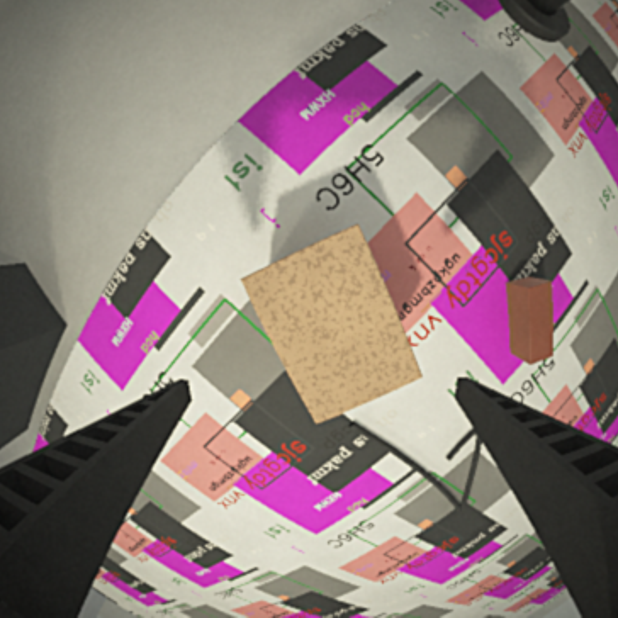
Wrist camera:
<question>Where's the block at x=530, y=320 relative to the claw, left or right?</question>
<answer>Right.</answer>
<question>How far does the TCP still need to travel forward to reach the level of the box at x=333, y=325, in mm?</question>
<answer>39 millimetres.</answer>
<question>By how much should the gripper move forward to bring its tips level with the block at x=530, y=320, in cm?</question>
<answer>8.7 centimetres.</answer>
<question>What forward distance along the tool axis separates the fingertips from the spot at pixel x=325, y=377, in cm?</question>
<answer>3.8 centimetres.</answer>
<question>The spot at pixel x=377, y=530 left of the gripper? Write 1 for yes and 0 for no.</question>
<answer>0</answer>
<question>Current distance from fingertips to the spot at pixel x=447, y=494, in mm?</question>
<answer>252 millimetres.</answer>
